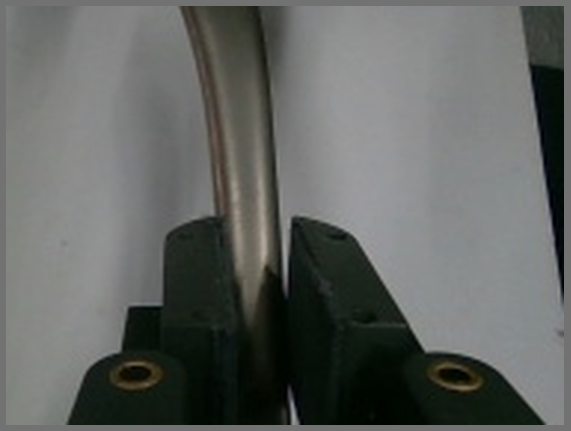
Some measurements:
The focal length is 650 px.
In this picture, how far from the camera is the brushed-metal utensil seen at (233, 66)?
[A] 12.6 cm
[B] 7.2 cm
[A] 12.6 cm
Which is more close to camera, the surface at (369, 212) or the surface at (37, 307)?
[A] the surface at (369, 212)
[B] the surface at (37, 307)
[B] the surface at (37, 307)
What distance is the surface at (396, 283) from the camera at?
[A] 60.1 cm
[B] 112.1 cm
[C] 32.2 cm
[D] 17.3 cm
[D] 17.3 cm
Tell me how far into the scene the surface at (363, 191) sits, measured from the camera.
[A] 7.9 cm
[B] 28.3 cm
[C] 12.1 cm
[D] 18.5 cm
[D] 18.5 cm
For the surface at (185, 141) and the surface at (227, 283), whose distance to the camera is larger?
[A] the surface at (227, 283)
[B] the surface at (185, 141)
[B] the surface at (185, 141)
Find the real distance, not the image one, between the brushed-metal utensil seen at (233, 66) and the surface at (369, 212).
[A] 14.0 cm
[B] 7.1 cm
[B] 7.1 cm
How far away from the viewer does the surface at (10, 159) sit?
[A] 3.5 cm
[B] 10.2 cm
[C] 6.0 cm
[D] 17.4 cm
[D] 17.4 cm
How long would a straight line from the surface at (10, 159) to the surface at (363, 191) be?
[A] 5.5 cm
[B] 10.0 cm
[B] 10.0 cm
